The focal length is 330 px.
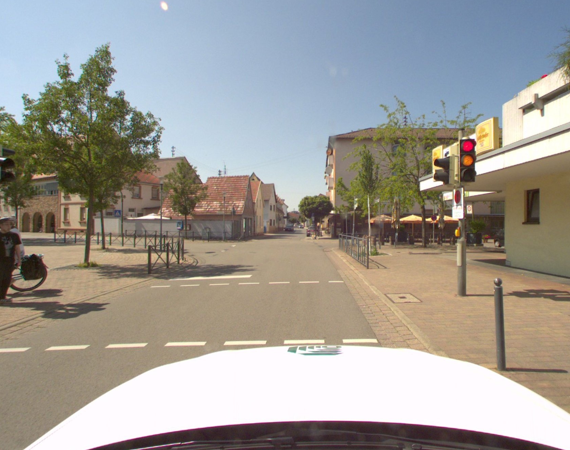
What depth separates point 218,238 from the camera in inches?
1364

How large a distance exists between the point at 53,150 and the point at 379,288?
10704 millimetres

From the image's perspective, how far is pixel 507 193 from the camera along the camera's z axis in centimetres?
1023

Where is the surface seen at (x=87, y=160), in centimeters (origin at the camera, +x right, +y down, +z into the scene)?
(-699, -227, 1234)

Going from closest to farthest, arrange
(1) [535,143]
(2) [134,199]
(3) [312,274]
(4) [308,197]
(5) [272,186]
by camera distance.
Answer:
(1) [535,143] → (3) [312,274] → (4) [308,197] → (2) [134,199] → (5) [272,186]

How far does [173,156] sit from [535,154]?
50.0 metres

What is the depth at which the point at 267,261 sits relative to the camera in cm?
1418

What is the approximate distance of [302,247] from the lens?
22.5m

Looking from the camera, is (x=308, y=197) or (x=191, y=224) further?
(x=308, y=197)

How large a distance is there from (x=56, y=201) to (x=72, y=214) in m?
4.10

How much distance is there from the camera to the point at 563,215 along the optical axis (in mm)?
7998

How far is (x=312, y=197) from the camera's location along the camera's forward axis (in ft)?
126

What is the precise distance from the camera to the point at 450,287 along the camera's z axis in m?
6.91

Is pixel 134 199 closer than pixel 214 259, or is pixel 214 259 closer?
pixel 214 259

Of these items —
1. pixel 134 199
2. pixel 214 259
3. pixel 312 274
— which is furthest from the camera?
pixel 134 199

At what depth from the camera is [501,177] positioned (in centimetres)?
931

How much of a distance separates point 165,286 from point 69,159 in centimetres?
694

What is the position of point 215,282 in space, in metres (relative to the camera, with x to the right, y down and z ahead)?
(-1.78, 1.47, 8.83)

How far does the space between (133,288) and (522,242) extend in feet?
36.3

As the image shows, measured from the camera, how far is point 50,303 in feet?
22.7

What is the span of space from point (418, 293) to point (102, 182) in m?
11.3

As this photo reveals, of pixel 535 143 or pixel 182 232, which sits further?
pixel 182 232

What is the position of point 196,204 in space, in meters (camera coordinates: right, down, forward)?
(-10.67, -2.48, 41.16)
